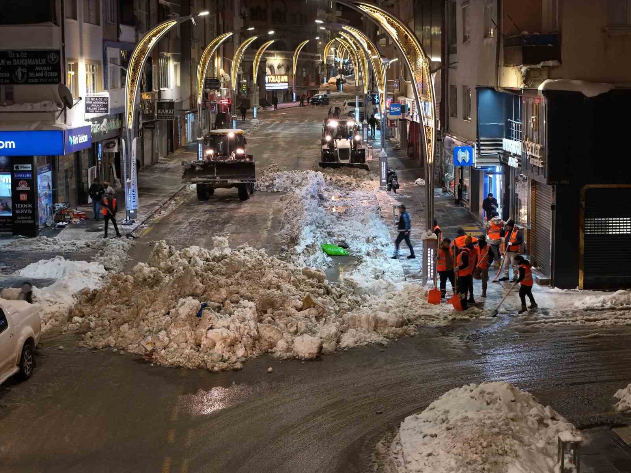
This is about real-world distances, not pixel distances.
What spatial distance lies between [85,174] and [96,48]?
198 inches

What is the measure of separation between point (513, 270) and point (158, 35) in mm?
15382

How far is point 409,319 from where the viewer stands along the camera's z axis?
17.8 metres

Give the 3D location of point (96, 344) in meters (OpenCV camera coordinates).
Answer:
(-4.07, 2.00, 16.20)

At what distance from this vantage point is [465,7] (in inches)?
1302

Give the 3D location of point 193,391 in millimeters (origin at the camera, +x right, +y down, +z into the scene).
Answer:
(-1937, 2469, 13836)

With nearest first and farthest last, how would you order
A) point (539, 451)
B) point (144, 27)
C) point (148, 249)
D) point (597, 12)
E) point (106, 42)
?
point (539, 451), point (597, 12), point (148, 249), point (106, 42), point (144, 27)

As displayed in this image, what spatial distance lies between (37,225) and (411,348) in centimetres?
1648

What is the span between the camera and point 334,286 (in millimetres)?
20531

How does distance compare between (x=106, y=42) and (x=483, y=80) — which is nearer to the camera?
(x=483, y=80)

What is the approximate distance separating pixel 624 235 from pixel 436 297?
511 cm

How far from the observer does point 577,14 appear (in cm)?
2081

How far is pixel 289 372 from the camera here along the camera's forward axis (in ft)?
48.6

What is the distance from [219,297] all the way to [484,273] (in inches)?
251

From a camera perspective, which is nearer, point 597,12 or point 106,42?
point 597,12

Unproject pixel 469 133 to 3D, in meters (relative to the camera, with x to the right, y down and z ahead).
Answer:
(5.74, -3.85, 32.41)

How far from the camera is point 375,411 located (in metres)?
13.0

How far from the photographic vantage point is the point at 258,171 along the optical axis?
44594 millimetres

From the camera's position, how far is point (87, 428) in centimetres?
1227

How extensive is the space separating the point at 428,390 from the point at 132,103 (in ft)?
63.9

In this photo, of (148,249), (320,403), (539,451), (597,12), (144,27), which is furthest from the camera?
(144,27)

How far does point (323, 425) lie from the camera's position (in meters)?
12.5

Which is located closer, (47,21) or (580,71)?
(580,71)
